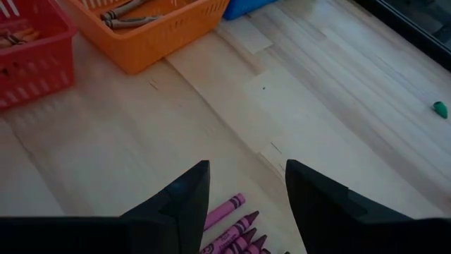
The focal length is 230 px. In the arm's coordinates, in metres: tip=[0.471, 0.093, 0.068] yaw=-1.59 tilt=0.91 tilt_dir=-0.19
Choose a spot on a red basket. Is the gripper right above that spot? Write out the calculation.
Red basket: at (36, 63)
Going straight down, the gripper lands at: (220, 203)
Offset right in the picture ≈ -0.133 m
Offset up in the picture ≈ 0.074 m
Picture right, in the arm's axes = (cos(yaw), sin(yaw)) = (cos(-1.59), sin(-1.59)) = (-0.019, -1.000)
Picture up, in the arm's axes = (-sin(yaw), cos(yaw)) = (1.000, -0.019)
Move = offset right × picture right + offset up × picture up = -0.133 × (-0.019, -1.000) + 0.074 × (1.000, -0.019) = (0.077, 0.132) m
Target = tip + move = (0.471, 0.093) + (0.077, 0.132) = (0.548, 0.225) m
Length of the move = √(0.077² + 0.132²) = 0.153 m
Lined up (within 0.02 m)? 0.153 ≥ 0.02, so no
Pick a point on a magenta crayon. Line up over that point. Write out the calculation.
Magenta crayon: at (221, 243)
Going straight down, the gripper lands at: (220, 203)
Offset right in the picture ≈ 0.002 m
Offset up in the picture ≈ -0.028 m
Picture right, in the arm's axes = (cos(yaw), sin(yaw)) = (cos(-1.59), sin(-1.59)) = (-0.019, -1.000)
Picture up, in the arm's axes = (-sin(yaw), cos(yaw)) = (1.000, -0.019)
Move = offset right × picture right + offset up × picture up = 0.002 × (-0.019, -1.000) + (-0.028) × (1.000, -0.019) = (-0.028, -0.001) m
Target = tip + move = (0.471, 0.093) + (-0.028, -0.001) = (0.443, 0.092) m
Length of the move = √((-0.028)² + (-0.001)²) = 0.028 m
Lined up before the move (within 0.02 m)? 0.028 ≥ 0.02, so no
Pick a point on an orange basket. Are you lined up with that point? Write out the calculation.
Orange basket: at (138, 46)
Going straight down, the gripper lands at: (220, 203)
Offset right in the picture ≈ -0.076 m
Offset up in the picture ≈ 0.110 m
Picture right, in the arm's axes = (cos(yaw), sin(yaw)) = (cos(-1.59), sin(-1.59)) = (-0.019, -1.000)
Picture up, in the arm's axes = (-sin(yaw), cos(yaw)) = (1.000, -0.019)
Move = offset right × picture right + offset up × picture up = -0.076 × (-0.019, -1.000) + 0.110 × (1.000, -0.019) = (0.111, 0.074) m
Target = tip + move = (0.471, 0.093) + (0.111, 0.074) = (0.582, 0.167) m
Length of the move = √(0.111² + 0.074²) = 0.133 m
Lined up (within 0.02 m)? 0.133 ≥ 0.02, so no
